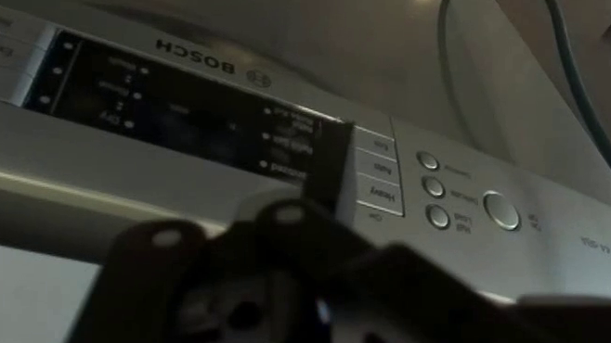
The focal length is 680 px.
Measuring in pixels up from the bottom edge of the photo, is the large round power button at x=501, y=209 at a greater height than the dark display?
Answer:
no
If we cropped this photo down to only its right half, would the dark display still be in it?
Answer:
no
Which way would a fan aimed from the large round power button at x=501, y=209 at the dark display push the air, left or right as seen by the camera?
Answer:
left
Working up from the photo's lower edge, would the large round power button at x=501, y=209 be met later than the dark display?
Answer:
no
